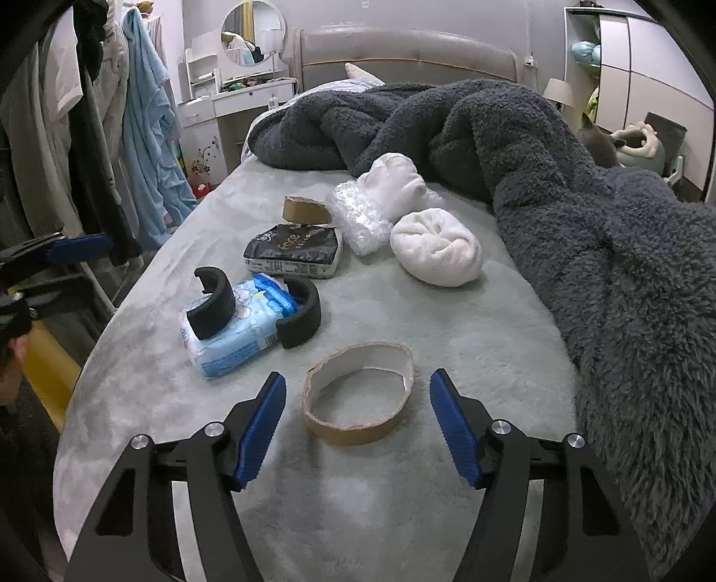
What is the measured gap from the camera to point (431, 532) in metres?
0.080

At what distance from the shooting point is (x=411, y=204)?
0.222 meters

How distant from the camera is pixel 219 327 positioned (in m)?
0.143

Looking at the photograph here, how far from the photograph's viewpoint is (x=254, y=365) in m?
0.146

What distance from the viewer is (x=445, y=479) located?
0.322ft

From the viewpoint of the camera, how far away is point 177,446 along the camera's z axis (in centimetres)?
7.1

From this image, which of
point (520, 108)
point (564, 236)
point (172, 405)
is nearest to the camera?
point (172, 405)

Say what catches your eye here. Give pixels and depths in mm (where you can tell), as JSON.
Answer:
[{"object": "fluffy dark blanket", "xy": [559, 188], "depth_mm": 185}, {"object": "black rectangular tissue pack", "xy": [293, 250], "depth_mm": 200}, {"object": "white desk", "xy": [233, 101], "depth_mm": 1157}, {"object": "round mirror", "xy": [252, 32]}]

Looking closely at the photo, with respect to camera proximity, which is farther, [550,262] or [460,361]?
[550,262]

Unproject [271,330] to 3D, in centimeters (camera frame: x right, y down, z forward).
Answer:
(-5.0, 1.6, 15.2)

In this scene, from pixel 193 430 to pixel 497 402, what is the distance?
0.525 ft

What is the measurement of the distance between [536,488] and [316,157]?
0.468m

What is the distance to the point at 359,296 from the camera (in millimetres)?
186

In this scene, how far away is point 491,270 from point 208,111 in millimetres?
1761

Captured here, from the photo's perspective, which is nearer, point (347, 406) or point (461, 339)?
point (347, 406)

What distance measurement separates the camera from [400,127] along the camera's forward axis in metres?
0.298

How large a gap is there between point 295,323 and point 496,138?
0.247 meters

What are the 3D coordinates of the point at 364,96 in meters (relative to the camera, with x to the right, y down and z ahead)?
(0.010, -0.329, 0.350)
